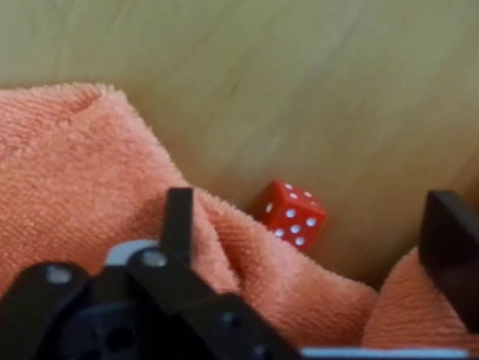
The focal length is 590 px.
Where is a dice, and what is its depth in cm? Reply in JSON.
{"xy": [294, 216], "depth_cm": 18.3}
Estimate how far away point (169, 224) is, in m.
0.138
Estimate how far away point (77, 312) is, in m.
0.108
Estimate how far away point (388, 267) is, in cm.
20.9
